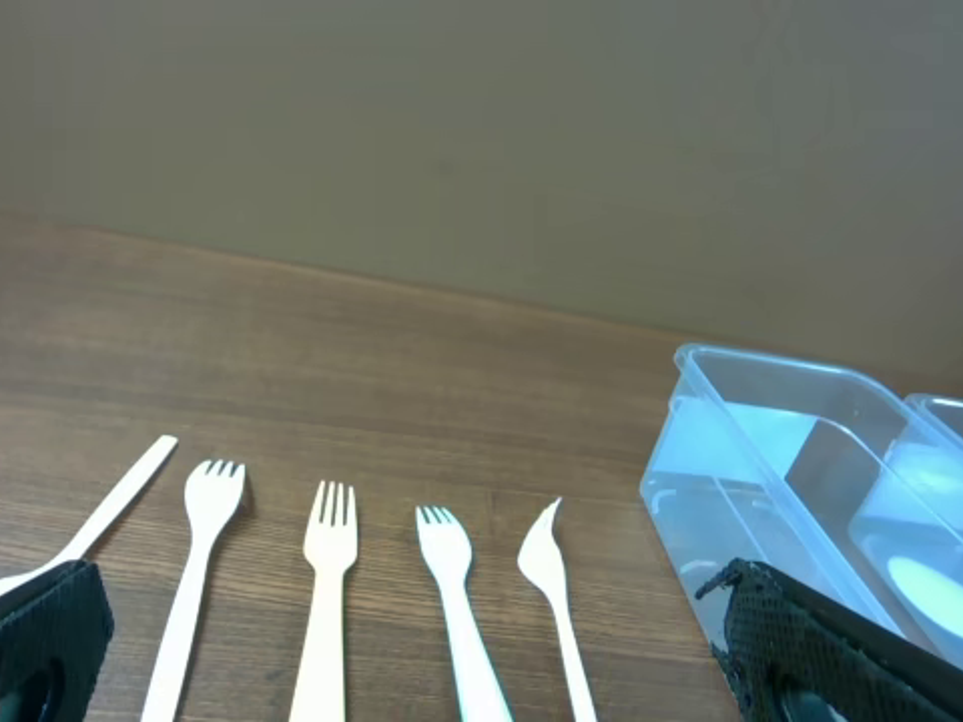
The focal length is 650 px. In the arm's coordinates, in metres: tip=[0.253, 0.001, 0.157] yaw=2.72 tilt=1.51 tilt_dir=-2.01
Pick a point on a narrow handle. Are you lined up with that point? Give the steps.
Narrow handle: pixel (324, 690)
Where the gripper would land if lowered vertically: below the picture
Gap right in the picture ≈ -0.005 m
Gap up in the picture ≈ 0.093 m
Picture right, in the arm's axes = (cos(yaw), sin(yaw)) = (cos(2.72), sin(2.72)) = (-0.912, 0.409)
Picture up, in the arm's axes = (-sin(yaw), cos(yaw)) = (-0.409, -0.912)
Move = gap right × picture right + gap up × picture up = -0.005 × (-0.912, 0.409) + 0.093 × (-0.409, -0.912) = (-0.033, -0.087) m
Goal = tip + move = (0.253, 0.001) + (-0.033, -0.087) = (0.220, -0.086) m
Distance to move = √((-0.033)² + (-0.087)²) = 0.093 m
Lined up (within 0.02 m)? 0.093 ≥ 0.02, so no
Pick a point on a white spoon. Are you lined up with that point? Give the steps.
White spoon: pixel (933, 592)
Where the gripper would land if lowered vertically: below the picture
Gap right in the picture ≈ 0.313 m
Gap up in the picture ≈ 0.175 m
Picture right, in the arm's axes = (cos(yaw), sin(yaw)) = (cos(2.72), sin(2.72)) = (-0.912, 0.409)
Picture up, in the arm's axes = (-sin(yaw), cos(yaw)) = (-0.409, -0.912)
Move = gap right × picture right + gap up × picture up = 0.313 × (-0.912, 0.409) + 0.175 × (-0.409, -0.912) = (-0.357, -0.032) m
Goal = tip + move = (0.253, 0.001) + (-0.357, -0.032) = (-0.104, -0.031) m
Distance to move = √((-0.357)² + (-0.032)²) = 0.358 m
Lined up (within 0.02 m)? 0.358 ≥ 0.02, so no
